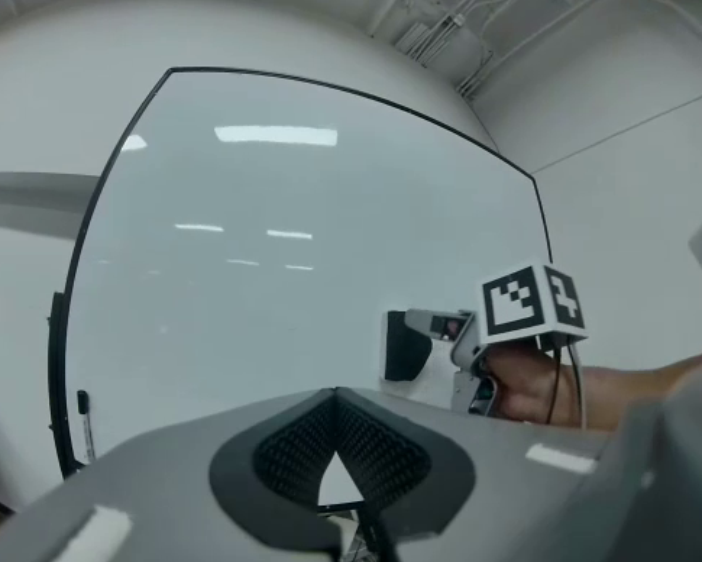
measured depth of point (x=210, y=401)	25 cm.
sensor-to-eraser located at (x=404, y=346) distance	32 cm.
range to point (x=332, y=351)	32 cm.
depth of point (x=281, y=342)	30 cm.
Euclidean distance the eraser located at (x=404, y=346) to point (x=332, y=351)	11 cm.
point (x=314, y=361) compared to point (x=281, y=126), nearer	Point (x=314, y=361).
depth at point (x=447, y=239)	44 cm.
